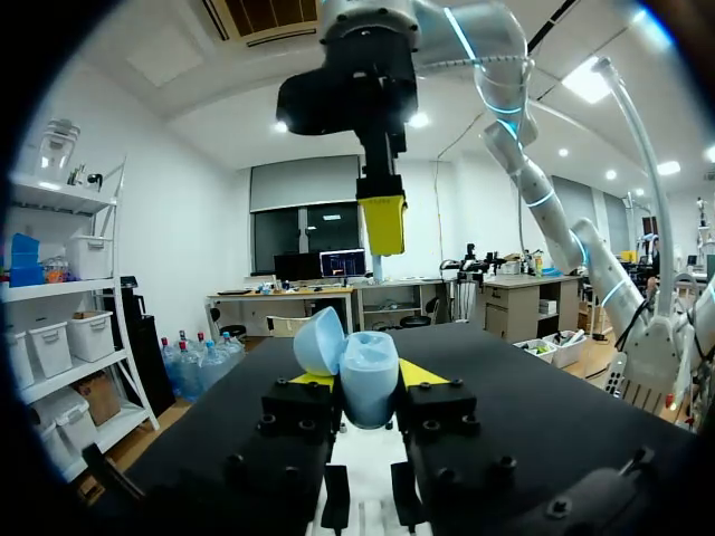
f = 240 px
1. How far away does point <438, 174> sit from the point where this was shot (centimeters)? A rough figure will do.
288 cm.
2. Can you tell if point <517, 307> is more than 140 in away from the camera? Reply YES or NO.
NO.
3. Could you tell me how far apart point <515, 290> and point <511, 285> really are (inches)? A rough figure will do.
3 in.
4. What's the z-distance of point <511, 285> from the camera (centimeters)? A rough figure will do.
159 cm.
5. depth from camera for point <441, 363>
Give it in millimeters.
452 mm.
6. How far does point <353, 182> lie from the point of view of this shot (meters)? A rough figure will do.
2.87 m.
